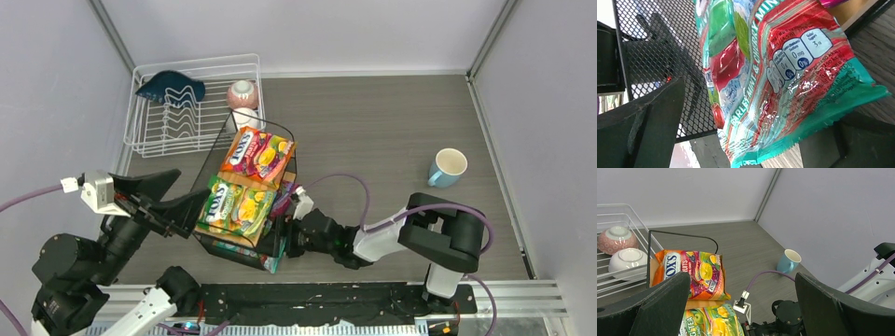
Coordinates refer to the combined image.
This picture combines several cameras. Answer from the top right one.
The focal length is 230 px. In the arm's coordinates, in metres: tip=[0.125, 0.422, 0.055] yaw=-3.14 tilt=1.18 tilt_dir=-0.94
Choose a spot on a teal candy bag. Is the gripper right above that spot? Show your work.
Teal candy bag: pixel (768, 58)
Spot straight below the gripper: (735, 85)
Error right in the image ≈ 0.056 m
Error up in the image ≈ 0.020 m
Image right, in the arm's axes = (cos(yaw), sin(yaw)) = (cos(-3.14), sin(-3.14)) = (-1.000, -0.002)
Image up, in the arm's axes = (-sin(yaw), cos(yaw)) = (0.002, -1.000)
Move = error right * image right + error up * image up = 0.056 * (-1.000, -0.002) + 0.020 * (0.002, -1.000) = (-0.056, -0.020) m
Target = tip + move = (0.125, 0.422) + (-0.056, -0.020) = (0.069, 0.402) m
Length of the move = sqrt((-0.056)^2 + (-0.020)^2) = 0.059 m
Lined up (within 0.02 m)? 0.059 >= 0.02, so no
